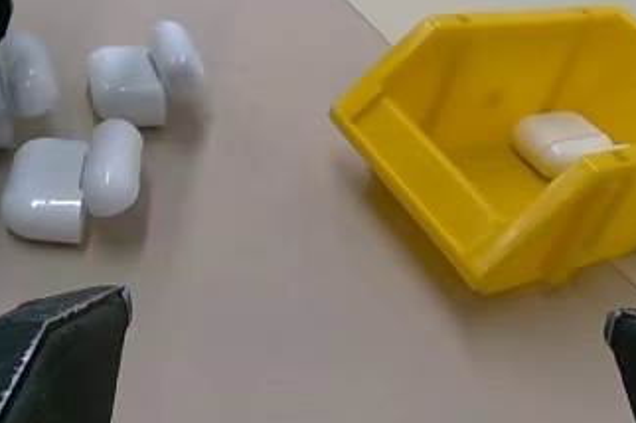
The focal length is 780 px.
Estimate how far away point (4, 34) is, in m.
0.33
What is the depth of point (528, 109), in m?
0.41
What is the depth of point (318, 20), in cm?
46.9
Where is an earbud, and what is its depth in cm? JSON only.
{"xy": [135, 80], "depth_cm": 34.5}
